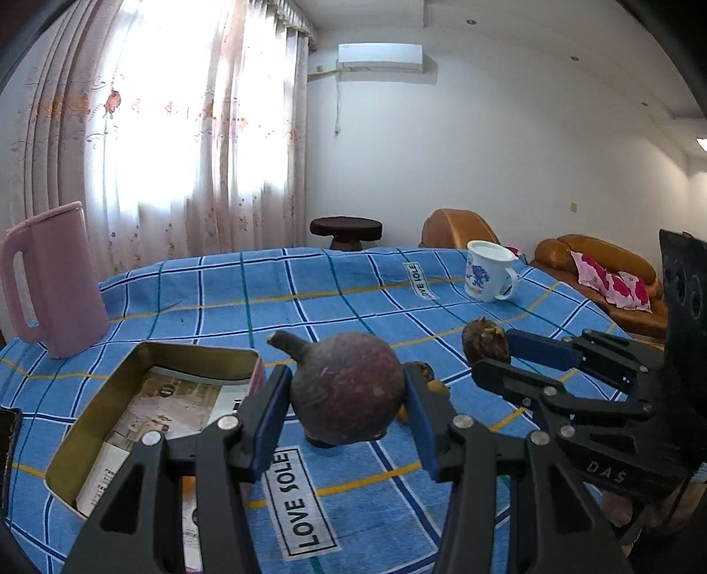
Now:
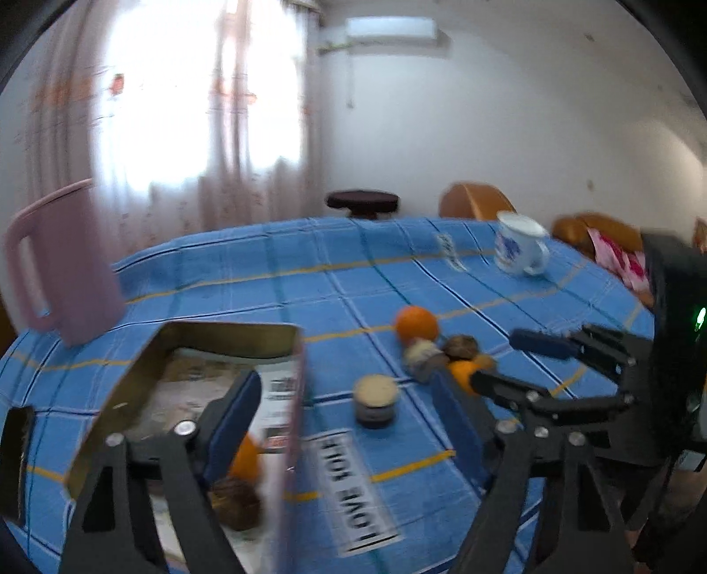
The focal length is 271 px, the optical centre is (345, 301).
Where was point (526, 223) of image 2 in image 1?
[495, 250]
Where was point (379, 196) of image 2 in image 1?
[362, 223]
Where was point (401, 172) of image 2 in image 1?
[385, 199]
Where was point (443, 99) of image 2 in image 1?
[428, 126]
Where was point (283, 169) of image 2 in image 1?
[270, 195]
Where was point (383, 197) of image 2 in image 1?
[366, 224]
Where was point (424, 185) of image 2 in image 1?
[408, 212]
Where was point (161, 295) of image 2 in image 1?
[140, 316]
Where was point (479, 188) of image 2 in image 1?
[460, 215]
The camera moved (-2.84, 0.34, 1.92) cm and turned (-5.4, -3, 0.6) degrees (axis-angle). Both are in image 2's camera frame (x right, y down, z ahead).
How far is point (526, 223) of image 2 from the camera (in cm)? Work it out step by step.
In image 1: (495, 250)
Lens distortion: too large to triangulate
Estimated depth ≈ 41.4 cm
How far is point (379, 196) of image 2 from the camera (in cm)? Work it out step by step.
In image 1: (362, 223)
Lens distortion: small
Corrected for the turn = (362, 223) rotated by (5.4, 3, -0.6) degrees = (376, 194)
Shift in x = 376 - 379 = -3 px, too small to triangulate
Estimated depth ≈ 209.6 cm
